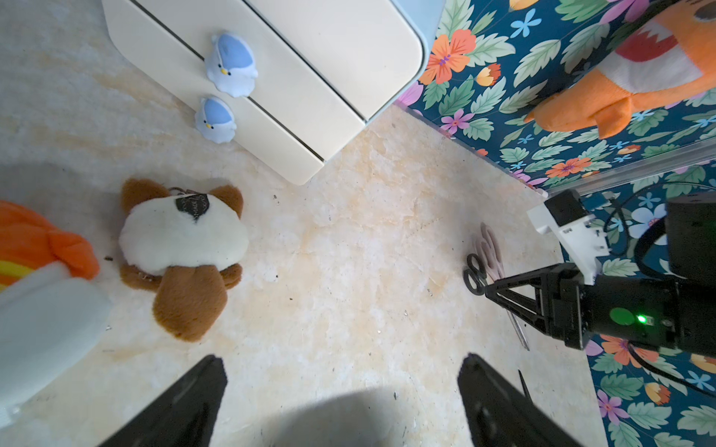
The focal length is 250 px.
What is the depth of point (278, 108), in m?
0.183
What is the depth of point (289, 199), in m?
0.249
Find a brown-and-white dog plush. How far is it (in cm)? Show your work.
Pixel: (185, 236)
Endpoints: (176, 337), (186, 193)
Size in pixels = √((186 − 176)² + (337 − 193)²) = 144 px
True size ≈ 8.6 cm
Depth = focal length × true size / size in pixels = 250 × 8.6 / 144 = 14.9 cm
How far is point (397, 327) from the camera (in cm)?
28.5
